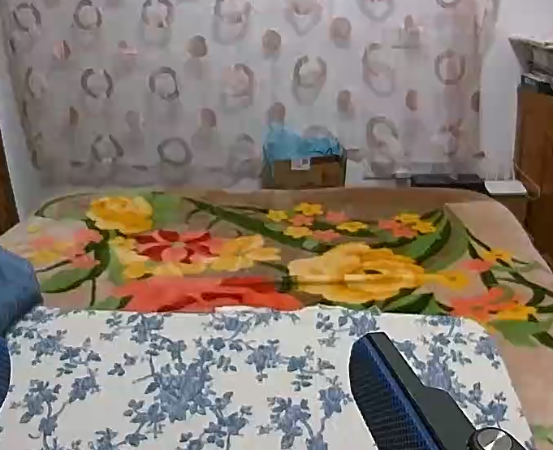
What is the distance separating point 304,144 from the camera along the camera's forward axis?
2031 millimetres

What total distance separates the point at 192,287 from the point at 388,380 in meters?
1.00

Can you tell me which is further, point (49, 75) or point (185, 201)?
point (49, 75)

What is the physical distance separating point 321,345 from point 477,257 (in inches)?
31.11

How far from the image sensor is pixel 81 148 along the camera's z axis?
2157mm

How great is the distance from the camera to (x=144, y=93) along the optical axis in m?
2.05

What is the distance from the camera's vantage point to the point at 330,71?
199.5 cm

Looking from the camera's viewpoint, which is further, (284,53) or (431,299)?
(284,53)

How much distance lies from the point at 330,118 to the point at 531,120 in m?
0.88

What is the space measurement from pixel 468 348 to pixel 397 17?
1716mm

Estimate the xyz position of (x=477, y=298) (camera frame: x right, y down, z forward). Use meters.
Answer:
(0.426, 0.154, 1.003)

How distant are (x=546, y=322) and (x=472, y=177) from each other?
1.26m

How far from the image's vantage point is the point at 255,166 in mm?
2163

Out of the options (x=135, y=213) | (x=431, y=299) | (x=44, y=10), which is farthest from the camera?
(x=44, y=10)

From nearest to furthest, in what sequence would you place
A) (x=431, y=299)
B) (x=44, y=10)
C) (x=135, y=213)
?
(x=431, y=299), (x=135, y=213), (x=44, y=10)

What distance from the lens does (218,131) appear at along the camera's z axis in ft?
6.92

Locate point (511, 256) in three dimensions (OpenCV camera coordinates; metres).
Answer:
(0.593, 0.081, 1.171)

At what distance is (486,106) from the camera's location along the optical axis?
2.03 metres

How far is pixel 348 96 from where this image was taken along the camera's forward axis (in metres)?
2.03

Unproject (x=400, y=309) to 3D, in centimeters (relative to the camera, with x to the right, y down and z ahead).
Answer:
(25.4, 16.8, 99.6)

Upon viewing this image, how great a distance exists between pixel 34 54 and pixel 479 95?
1.96 m

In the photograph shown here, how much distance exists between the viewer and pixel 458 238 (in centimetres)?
128.3

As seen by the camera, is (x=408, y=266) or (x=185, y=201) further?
(x=185, y=201)
